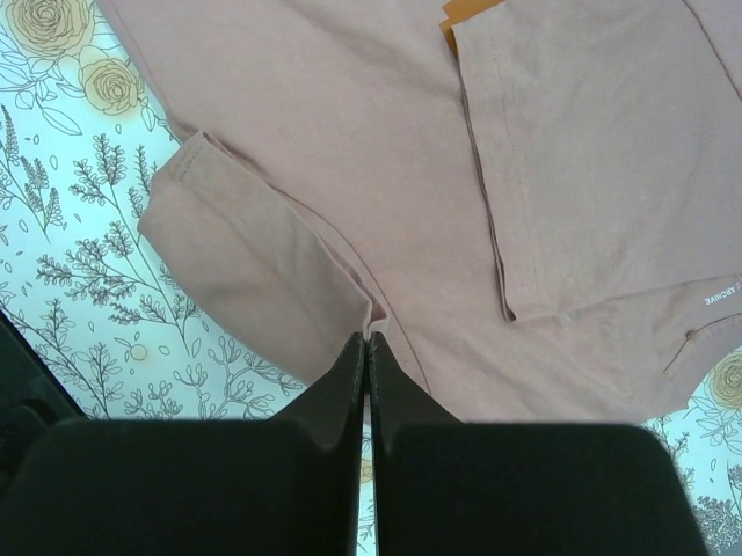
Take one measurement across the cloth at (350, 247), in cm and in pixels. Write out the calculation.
Physical size: about 16.1 cm
Opposite edges: (257, 351), (466, 120)
Size in the image = sqrt((466 - 257)^2 + (351 - 120)^2) = 312 px
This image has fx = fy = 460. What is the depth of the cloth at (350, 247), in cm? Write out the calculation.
Distance = focal length * physical size / size in the image = 460 * 16.1 / 312 = 23.7 cm
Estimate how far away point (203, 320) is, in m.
0.25
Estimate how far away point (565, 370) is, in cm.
27.5
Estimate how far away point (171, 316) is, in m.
0.25
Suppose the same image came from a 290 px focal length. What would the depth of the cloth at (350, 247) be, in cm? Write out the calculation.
Distance = focal length * physical size / size in the image = 290 * 16.1 / 312 = 15.0 cm
